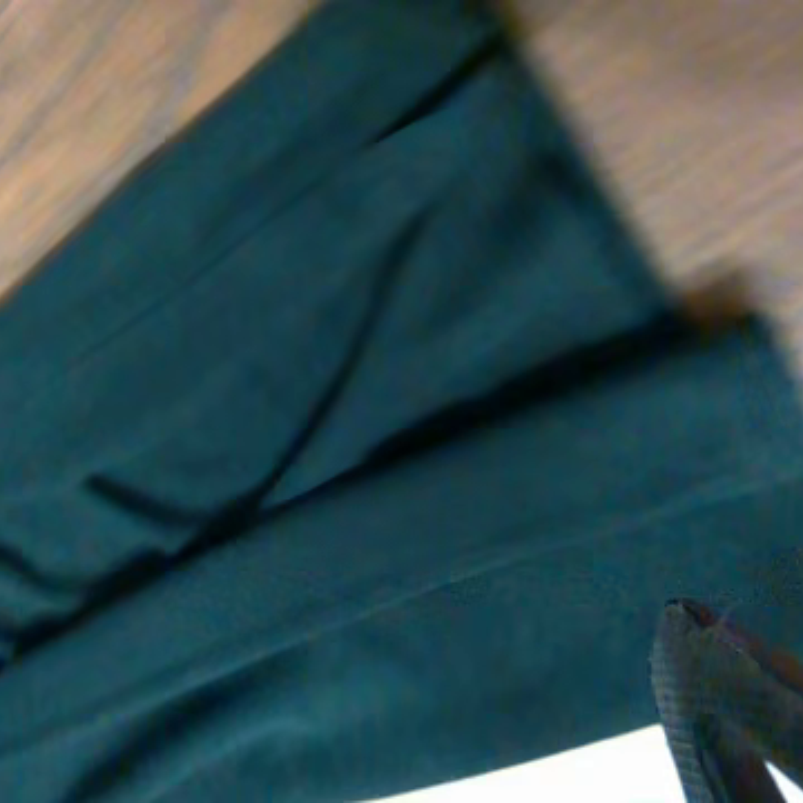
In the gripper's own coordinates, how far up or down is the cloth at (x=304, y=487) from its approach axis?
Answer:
Down 5.6 cm.
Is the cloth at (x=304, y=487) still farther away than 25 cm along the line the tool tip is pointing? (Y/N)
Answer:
N.
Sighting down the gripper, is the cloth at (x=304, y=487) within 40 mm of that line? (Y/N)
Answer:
N.
